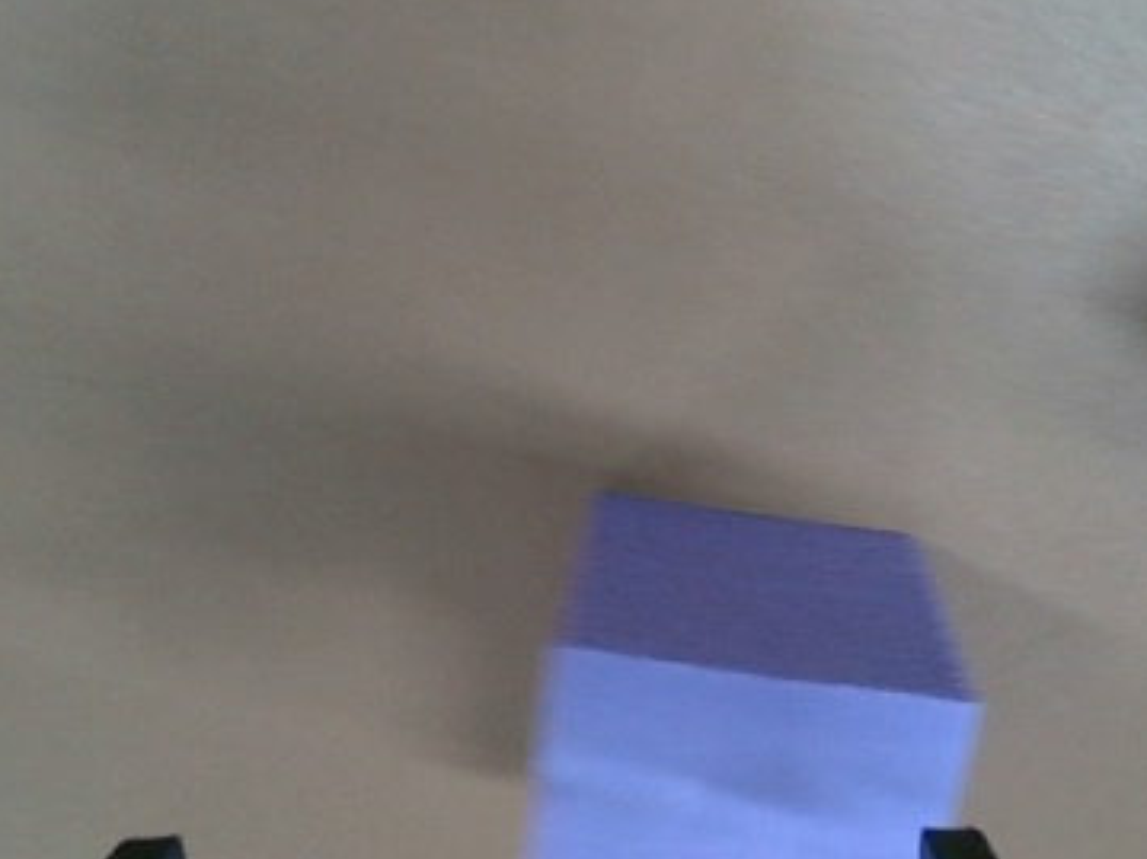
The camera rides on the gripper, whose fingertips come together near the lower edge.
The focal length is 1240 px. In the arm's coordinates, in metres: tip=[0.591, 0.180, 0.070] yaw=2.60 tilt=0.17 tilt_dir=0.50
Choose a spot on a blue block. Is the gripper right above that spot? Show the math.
Blue block: at (762, 710)
Where the gripper would land: (574, 773)
Gap right in the image ~ 0.027 m
Gap up in the image ~ 0.011 m
Image right, in the arm's axes = (cos(yaw), sin(yaw)) = (cos(2.60), sin(2.60)) = (-0.857, 0.516)
Image up, in the arm's axes = (-sin(yaw), cos(yaw)) = (-0.516, -0.857)
Move = gap right * image right + gap up * image up = 0.027 * (-0.857, 0.516) + 0.011 * (-0.516, -0.857) = (-0.029, 0.005) m
Target = tip + move = (0.591, 0.180) + (-0.029, 0.005) = (0.562, 0.185) m
Distance to move = sqrt((-0.029)**2 + 0.005**2) = 0.029 m
Lined up (within 0.02 m)? 0.029 >= 0.02, so no
